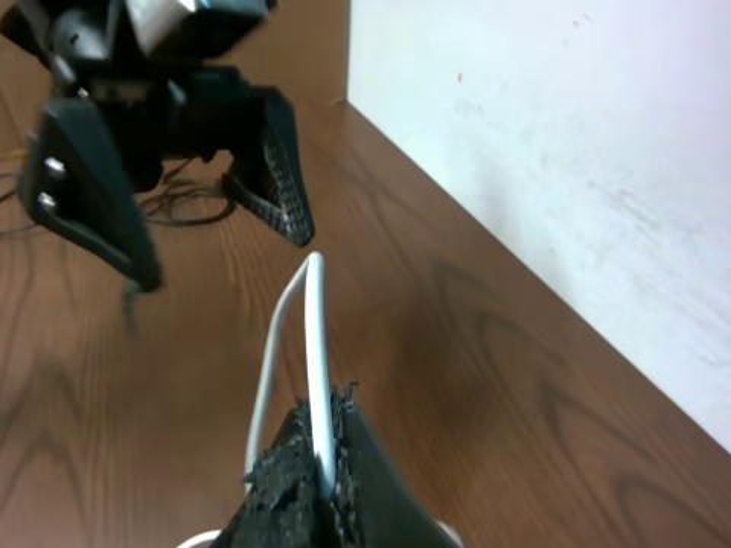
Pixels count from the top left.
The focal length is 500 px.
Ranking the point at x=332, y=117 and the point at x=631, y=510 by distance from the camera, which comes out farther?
point at x=332, y=117

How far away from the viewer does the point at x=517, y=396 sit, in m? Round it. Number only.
0.49

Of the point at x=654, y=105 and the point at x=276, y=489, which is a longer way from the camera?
point at x=654, y=105

